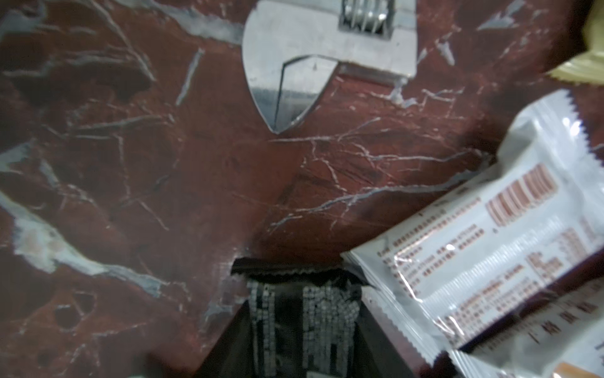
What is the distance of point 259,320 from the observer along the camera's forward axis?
78 millimetres

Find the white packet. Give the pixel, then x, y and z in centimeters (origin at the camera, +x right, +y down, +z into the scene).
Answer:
[457, 261], at (5.6, 2.5, 7.6)

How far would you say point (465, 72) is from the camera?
80mm

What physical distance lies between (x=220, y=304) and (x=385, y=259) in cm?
7.5

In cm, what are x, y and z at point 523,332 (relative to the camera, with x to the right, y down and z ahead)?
(9.6, 5.8, 9.1)

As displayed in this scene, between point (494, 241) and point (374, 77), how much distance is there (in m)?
0.068

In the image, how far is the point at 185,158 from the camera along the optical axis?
8.6cm

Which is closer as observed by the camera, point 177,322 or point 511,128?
point 511,128

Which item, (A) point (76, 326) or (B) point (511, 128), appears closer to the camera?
(B) point (511, 128)

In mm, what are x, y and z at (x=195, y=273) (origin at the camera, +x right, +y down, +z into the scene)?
(-47, 36, 95)

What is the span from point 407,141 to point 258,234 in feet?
0.232

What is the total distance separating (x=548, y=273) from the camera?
7.6cm

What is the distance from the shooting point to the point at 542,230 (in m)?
0.073

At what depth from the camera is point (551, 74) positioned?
0.259 feet

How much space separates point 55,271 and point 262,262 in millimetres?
97

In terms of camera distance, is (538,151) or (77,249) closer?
(538,151)

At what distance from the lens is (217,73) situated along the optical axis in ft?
0.263

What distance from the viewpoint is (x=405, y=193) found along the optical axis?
0.088 meters
